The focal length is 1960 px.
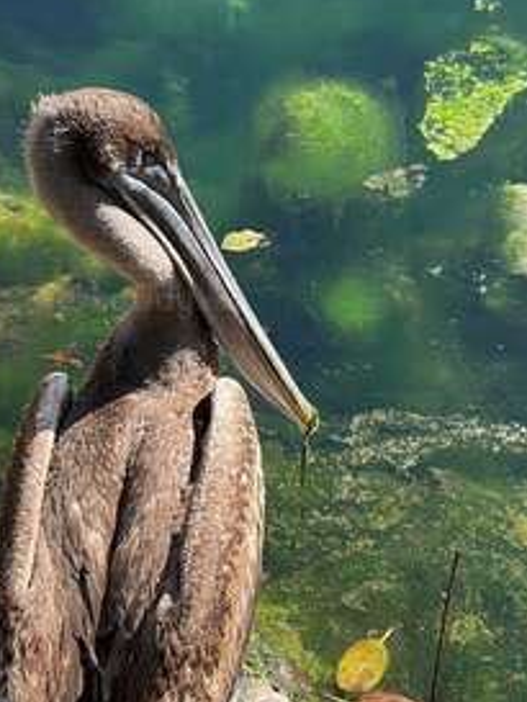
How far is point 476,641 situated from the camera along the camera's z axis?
448 cm

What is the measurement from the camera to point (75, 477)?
336 centimetres

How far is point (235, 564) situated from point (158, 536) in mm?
153

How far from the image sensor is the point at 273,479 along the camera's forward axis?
4867 millimetres

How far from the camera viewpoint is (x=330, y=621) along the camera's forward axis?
450cm

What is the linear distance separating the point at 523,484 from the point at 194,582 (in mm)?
1952

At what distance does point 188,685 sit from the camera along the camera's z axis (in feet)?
10.0

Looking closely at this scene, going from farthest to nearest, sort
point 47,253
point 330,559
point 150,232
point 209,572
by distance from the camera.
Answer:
point 47,253
point 330,559
point 150,232
point 209,572

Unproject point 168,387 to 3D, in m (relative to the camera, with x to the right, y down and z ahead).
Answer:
(-0.18, 0.07, 3.68)

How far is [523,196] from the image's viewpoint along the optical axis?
566 cm

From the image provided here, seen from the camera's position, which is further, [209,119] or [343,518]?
[209,119]

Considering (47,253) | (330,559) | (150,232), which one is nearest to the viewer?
(150,232)

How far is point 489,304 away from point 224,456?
87.2 inches

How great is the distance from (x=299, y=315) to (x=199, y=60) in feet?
4.01

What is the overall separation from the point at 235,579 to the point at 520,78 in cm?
325

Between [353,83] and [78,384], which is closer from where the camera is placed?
[78,384]

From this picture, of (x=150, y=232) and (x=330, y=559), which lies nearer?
(x=150, y=232)

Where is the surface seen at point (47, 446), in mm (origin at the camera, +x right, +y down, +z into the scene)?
(-372, 164, 3373)

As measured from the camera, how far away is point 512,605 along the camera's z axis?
15.0 ft

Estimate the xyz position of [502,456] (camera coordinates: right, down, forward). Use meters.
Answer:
(0.60, 0.26, 4.97)

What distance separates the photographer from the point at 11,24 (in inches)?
250

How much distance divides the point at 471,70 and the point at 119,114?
248 cm

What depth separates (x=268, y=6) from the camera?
21.1 feet
